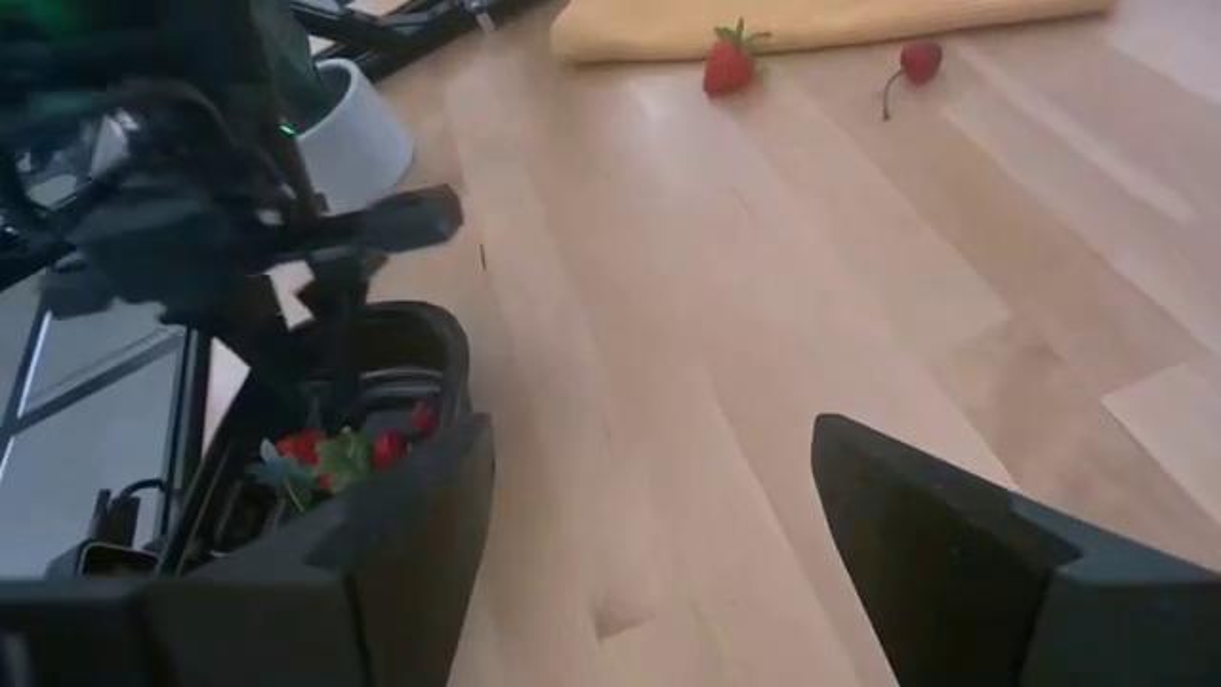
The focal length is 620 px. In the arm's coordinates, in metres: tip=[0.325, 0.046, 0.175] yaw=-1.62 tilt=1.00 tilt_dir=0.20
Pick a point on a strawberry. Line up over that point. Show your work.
Strawberry: pixel (727, 63)
Spot straight below the gripper: (797, 626)
Offset right in the picture ≈ 0.016 m, after correcting for the viewing angle (in raw pixels, the point is left of the landing spot)
Offset up in the picture ≈ 0.341 m
Picture right, in the arm's axes = (cos(yaw), sin(yaw)) = (cos(-1.62), sin(-1.62)) = (-0.049, -0.999)
Picture up, in the arm's axes = (-sin(yaw), cos(yaw)) = (0.999, -0.049)
Move = offset right * picture right + offset up * picture up = 0.016 * (-0.049, -0.999) + 0.341 * (0.999, -0.049) = (0.340, -0.033) m
Goal = tip + move = (0.325, 0.046) + (0.340, -0.033) = (0.665, 0.013) m
Length of the move = sqrt(0.340^2 + (-0.033)^2) = 0.342 m
Lined up to begin with (within 0.02 m)? 0.342 >= 0.02, so no
